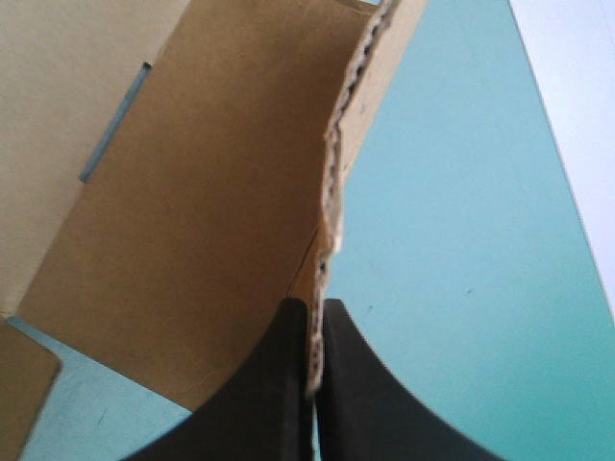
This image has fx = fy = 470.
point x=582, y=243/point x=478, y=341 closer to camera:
point x=478, y=341
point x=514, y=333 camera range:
0.38 metres
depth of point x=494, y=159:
0.35 metres
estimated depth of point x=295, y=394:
0.08 metres
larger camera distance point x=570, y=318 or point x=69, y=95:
point x=570, y=318
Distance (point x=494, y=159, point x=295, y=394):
0.32 metres
